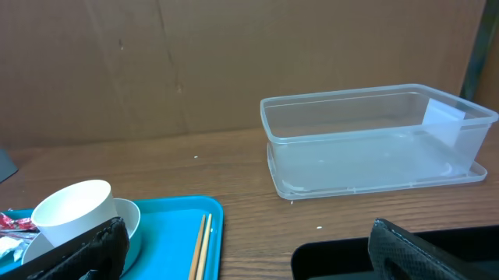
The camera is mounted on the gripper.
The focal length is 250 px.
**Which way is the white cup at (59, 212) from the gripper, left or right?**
Left!

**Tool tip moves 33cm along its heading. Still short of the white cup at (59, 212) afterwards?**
no

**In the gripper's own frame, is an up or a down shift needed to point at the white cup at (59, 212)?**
Down

